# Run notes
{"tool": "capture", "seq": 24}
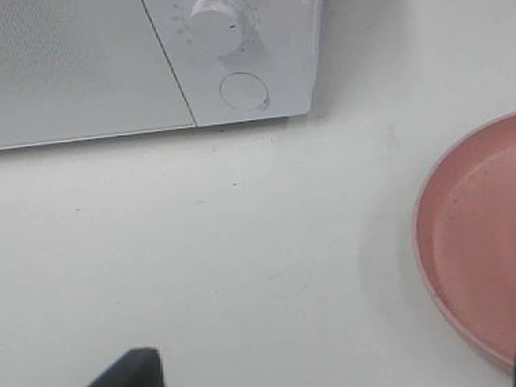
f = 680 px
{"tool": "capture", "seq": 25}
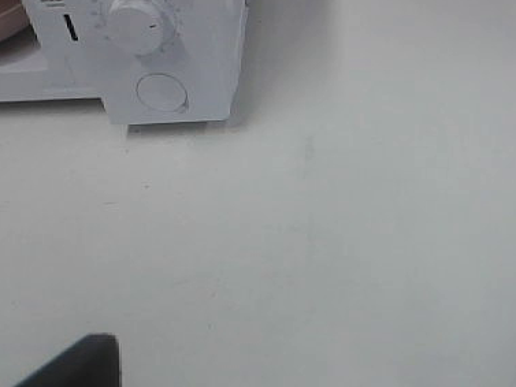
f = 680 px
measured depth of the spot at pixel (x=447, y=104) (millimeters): 522
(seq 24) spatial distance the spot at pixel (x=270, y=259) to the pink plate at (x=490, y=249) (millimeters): 143
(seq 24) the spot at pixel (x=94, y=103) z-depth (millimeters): 531
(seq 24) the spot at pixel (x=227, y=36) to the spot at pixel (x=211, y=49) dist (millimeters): 17
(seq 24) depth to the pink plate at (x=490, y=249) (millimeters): 416
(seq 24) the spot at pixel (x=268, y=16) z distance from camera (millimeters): 460
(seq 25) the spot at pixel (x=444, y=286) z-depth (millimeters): 411
